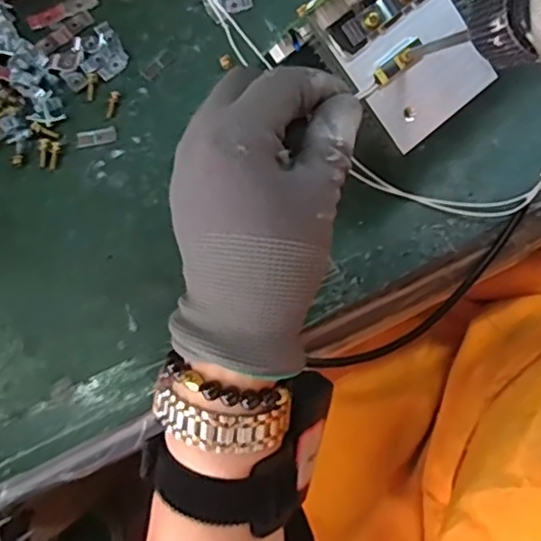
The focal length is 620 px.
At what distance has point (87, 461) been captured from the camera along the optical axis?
0.399 m

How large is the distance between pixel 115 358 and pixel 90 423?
0.131ft

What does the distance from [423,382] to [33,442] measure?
287 millimetres

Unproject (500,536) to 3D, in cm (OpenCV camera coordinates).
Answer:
(8.7, 9.9, 23.8)

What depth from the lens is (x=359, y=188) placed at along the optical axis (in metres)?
0.395

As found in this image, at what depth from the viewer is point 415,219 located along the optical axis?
1.293 feet

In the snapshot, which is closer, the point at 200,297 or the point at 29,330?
the point at 200,297

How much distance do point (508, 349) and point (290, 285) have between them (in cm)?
27.5

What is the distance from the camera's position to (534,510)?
0.750 ft

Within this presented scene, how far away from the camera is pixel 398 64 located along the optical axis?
0.968 ft

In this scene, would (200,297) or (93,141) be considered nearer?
(200,297)

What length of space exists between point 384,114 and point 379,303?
0.439 ft

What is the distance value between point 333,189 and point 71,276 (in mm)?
204

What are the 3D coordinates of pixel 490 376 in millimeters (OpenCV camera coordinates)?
(163, 76, 454)

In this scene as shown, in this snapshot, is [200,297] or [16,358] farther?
[16,358]

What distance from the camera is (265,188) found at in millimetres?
253

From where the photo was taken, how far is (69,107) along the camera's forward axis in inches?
16.30

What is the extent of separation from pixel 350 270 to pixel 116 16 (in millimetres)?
240

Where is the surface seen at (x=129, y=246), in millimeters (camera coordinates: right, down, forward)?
(-90, -17, 404)

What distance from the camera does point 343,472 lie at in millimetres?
484

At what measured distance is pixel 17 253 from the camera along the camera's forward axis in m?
0.401
